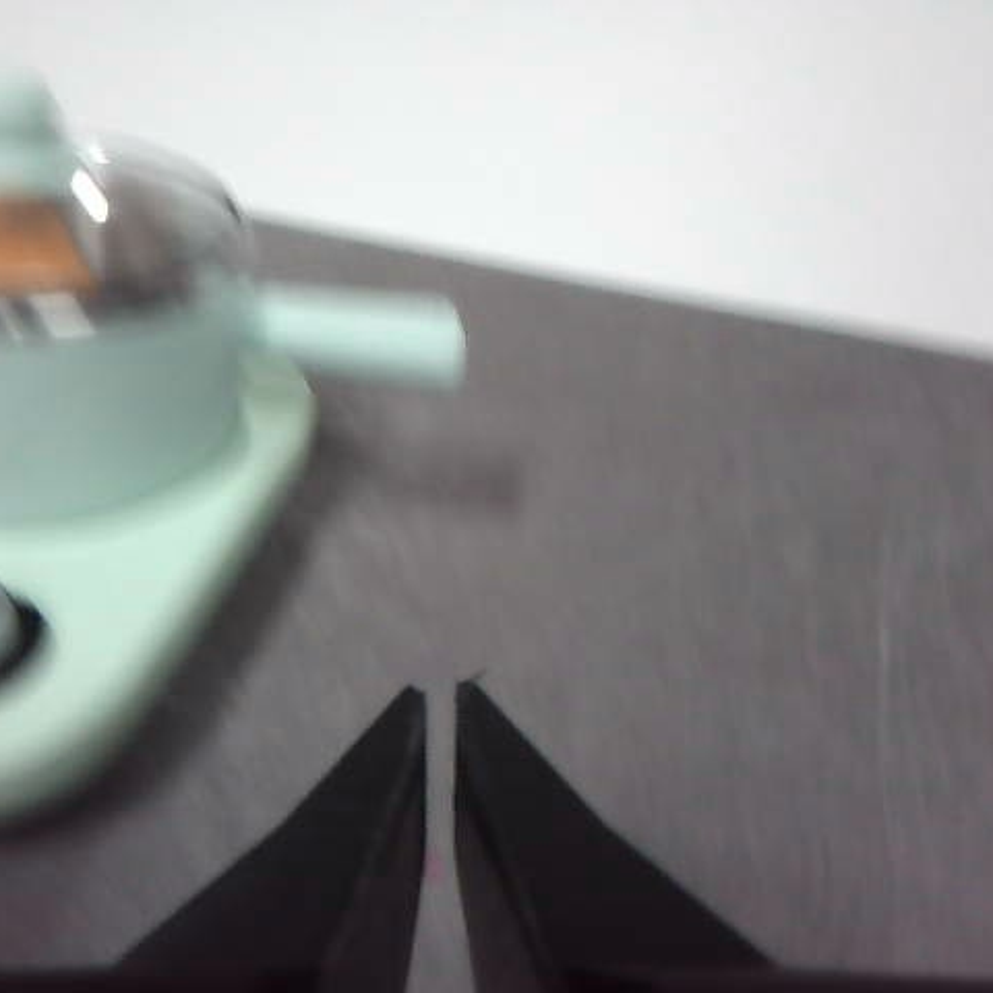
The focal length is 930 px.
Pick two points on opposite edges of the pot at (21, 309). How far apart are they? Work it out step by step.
Actual size ≈ 14.2 cm
Opposite edges: (21, 70), (172, 480)
Size in pixels = √((172 - 21)² + (480 - 70)²) = 437 px
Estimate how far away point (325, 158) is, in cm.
71.6
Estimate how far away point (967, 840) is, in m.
0.336
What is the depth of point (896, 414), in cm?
60.1
